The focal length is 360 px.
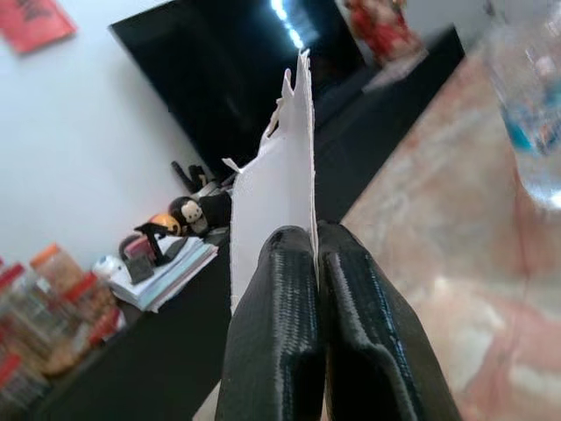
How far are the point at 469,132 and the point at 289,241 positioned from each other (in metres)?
0.373

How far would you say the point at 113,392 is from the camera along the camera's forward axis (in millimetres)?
826

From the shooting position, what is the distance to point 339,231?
0.089 m

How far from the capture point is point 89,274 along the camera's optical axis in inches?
39.86

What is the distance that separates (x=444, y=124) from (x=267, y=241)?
0.411 m

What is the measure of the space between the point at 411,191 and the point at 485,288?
152mm

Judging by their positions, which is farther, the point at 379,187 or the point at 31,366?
the point at 31,366

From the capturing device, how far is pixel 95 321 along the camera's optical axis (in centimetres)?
94.1

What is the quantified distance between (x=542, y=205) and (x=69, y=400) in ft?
3.104

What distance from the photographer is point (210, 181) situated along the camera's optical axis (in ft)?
4.553

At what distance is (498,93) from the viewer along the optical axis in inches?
8.23

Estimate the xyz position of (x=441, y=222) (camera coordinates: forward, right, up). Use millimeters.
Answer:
(280, 124, -10)

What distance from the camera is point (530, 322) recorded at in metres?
0.175

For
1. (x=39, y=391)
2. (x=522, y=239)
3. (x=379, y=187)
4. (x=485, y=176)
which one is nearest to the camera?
(x=522, y=239)

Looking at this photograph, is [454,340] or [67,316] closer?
[454,340]

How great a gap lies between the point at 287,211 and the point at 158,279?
32.16 inches

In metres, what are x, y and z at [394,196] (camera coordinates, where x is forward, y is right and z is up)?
(0.355, 0.110, 0.013)

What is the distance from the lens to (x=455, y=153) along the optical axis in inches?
14.17

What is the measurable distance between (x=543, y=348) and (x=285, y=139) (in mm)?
151

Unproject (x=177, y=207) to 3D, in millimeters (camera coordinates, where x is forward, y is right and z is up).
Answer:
(1284, -383, 6)

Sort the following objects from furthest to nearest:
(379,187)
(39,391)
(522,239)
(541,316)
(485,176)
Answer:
(39,391) → (379,187) → (485,176) → (522,239) → (541,316)

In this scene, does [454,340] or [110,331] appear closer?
[454,340]

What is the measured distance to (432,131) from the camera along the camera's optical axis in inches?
17.00
